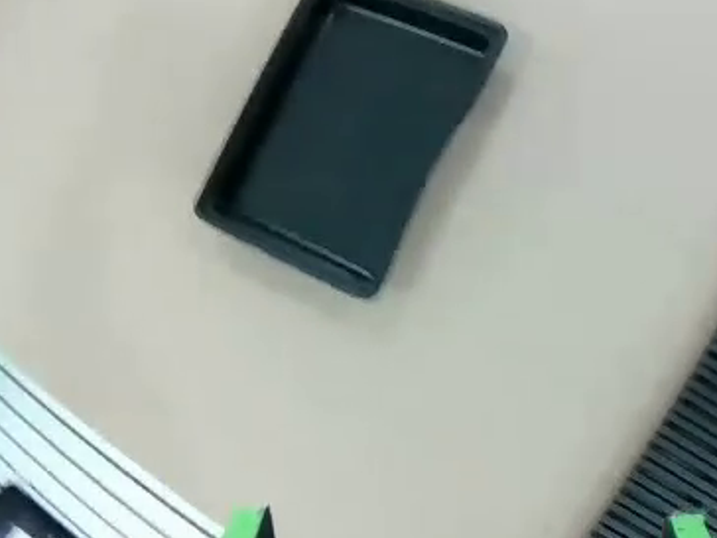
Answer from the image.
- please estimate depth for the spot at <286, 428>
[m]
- 0.46 metres
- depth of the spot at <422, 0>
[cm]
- 43 centimetres
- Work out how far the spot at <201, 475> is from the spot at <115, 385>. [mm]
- 96 millimetres
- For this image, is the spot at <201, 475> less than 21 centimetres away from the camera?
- no
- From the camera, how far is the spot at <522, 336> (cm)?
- 42 centimetres
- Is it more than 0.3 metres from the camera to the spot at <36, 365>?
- yes
